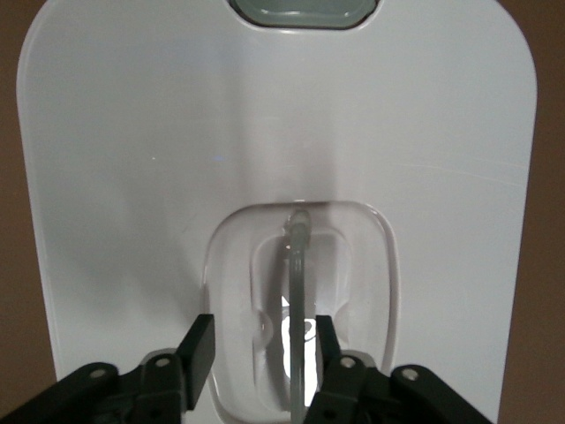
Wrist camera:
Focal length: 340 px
Question: Tell me which of the spot at pixel (531,135) and the spot at pixel (124,15) sits nearer to the lens.
Answer: The spot at pixel (124,15)

Question: For this image, is the spot at pixel (495,147) less than 200mm away from the camera? Write 1 for yes and 0 for no.
Answer: 1

Question: How far back is the spot at pixel (488,50) relative to the spot at pixel (121,23), as seen by the camera? A rough figure will do.
Answer: 22mm

